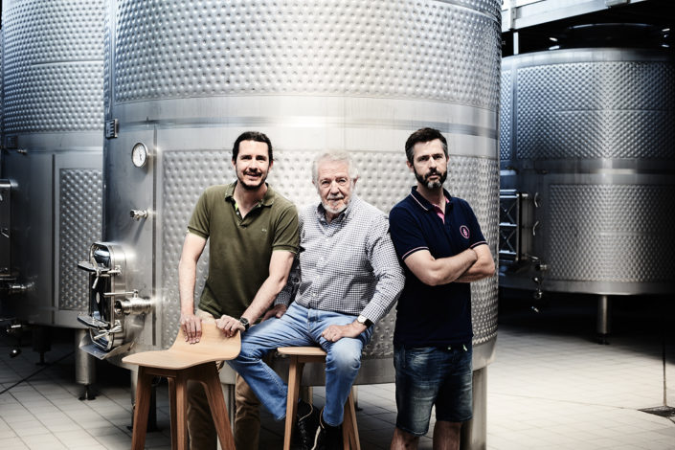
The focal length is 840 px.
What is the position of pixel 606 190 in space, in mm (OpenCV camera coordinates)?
(2592, -337, 8078)

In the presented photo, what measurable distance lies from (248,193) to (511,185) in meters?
5.57

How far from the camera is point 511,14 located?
8.79 meters

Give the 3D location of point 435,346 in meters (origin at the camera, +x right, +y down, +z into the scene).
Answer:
(0.39, 0.48, 3.35)

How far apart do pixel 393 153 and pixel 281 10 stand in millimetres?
862

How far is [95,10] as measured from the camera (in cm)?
609

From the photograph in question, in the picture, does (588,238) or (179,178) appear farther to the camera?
(588,238)

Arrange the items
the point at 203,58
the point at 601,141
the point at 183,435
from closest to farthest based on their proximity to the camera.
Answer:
the point at 183,435 → the point at 203,58 → the point at 601,141

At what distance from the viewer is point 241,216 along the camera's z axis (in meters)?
3.71

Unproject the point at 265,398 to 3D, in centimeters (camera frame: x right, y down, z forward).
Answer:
(-30, 73, 351)

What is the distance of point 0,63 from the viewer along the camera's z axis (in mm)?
7438

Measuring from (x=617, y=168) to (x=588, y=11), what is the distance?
4.94ft

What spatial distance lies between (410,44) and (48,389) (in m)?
3.86

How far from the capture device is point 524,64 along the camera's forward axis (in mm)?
8617

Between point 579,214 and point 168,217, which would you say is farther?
point 579,214

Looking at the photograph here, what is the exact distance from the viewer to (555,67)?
838 centimetres

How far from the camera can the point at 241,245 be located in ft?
12.1

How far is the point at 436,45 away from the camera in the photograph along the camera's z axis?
4.13 meters

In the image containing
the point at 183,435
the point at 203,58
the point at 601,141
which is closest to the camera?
the point at 183,435

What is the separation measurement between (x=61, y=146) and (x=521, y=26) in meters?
4.93

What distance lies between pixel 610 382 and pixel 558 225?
7.17 feet

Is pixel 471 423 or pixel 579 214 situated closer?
pixel 471 423

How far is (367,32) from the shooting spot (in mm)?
3973
